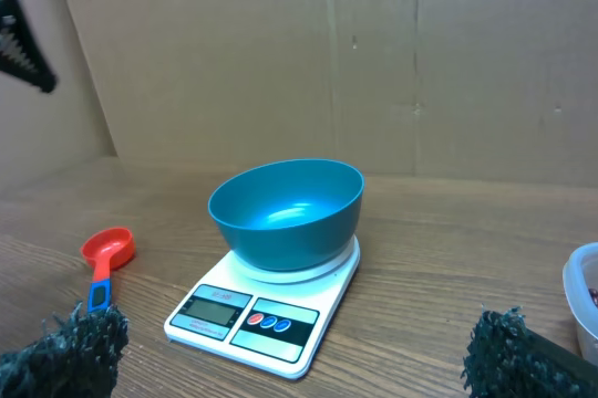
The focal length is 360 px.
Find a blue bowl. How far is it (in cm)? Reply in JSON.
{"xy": [286, 206], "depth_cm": 46.7}
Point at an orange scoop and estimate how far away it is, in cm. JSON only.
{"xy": [109, 248], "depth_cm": 50.0}
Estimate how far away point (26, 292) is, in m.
0.461
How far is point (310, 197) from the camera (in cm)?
46.1
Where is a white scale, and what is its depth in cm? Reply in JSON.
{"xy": [254, 314], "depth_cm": 34.1}
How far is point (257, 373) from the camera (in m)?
0.305
